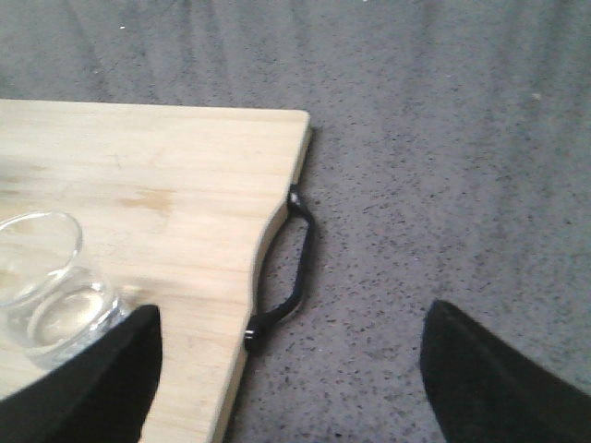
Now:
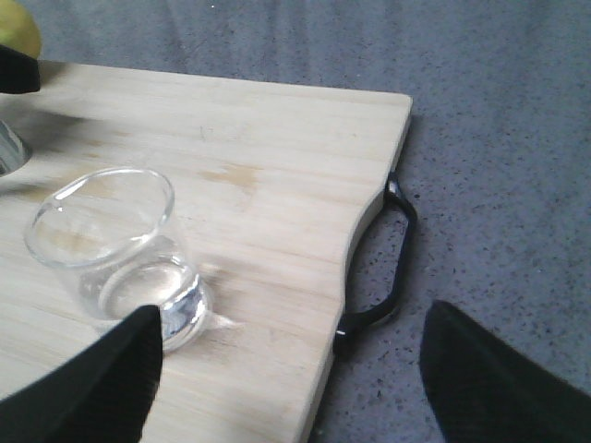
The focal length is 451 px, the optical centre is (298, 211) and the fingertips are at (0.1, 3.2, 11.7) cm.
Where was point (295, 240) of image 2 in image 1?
[208, 255]
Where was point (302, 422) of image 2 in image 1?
[217, 412]
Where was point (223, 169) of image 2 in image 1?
[139, 195]
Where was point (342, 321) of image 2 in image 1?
[251, 322]
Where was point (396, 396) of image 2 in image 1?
[301, 379]
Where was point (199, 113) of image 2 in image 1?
[113, 142]
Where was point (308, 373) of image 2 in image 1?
[222, 370]
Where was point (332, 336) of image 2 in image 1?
[242, 336]
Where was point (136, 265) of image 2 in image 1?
[61, 294]
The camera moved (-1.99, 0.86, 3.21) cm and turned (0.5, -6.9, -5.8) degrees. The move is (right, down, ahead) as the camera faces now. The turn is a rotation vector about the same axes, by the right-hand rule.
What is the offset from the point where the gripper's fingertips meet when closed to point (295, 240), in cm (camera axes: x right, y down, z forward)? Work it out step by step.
Match in image 1: (208, 255)
Lens distortion: small
With the camera's turn undone = (208, 255) rotated by (-0.5, 6.9, 5.8) degrees = (259, 252)
Parallax in x = 259 − 295 = -36 px
Pixels from centre = 259 − 298 = -39 px
Depth = (focal length × move right − pixels from centre × move ahead) ÷ parallax = (451 × (-1.99) − (-39) × 3.21) ÷ (-36) = (-897.49 − (-125.19)) ÷ (-36) = -772.3 ÷ (-36) = 21.5 cm
Right of the camera = (x − centre x) × depth ÷ focal length = (295 − 298) × 21.5 ÷ 451 = -0.1 cm
Down from the camera = (y − centre y) × depth ÷ focal length = (240 − 211) × 21.5 ÷ 451 = 1.4 cm
Offset = (right, down, depth) − fingertips = (-0.1, 1.4, 21.5) − (0.1, 3.2, 11.7) = (-0.2, -1.8, 9.8) cm
If I closed now, would that point be between the fingertips? no
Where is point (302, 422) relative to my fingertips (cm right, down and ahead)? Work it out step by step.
Match in image 1: (217, 412)
Lens distortion: small
With the camera's turn undone = (217, 412) rotated by (-0.5, 6.9, 5.8) degrees = (252, 407)
Parallax in x = 252 − 302 = -50 px
Pixels from centre = 252 − 298 = -46 px
Depth = (focal length × move right − pixels from centre × move ahead) ÷ parallax = (451 × (-1.99) − (-46) × 3.21) ÷ (-50) = (-897.49 − (-147.66)) ÷ (-50) = -749.83 ÷ (-50) = 15.0 cm
Right of the camera = (x − centre x) × depth ÷ focal length = (302 − 298) × 15.0 ÷ 451 = 0.1 cm
Down from the camera = (y − centre y) × depth ÷ focal length = (422 − 211) × 15.0 ÷ 451 = 7.0 cm
Offset = (right, down, depth) − fingertips = (0.1, 7.0, 15.0) − (0.1, 3.2, 11.7) = (0.0, 3.8, 3.3) cm
If I closed now, would that point be between the fingertips? no
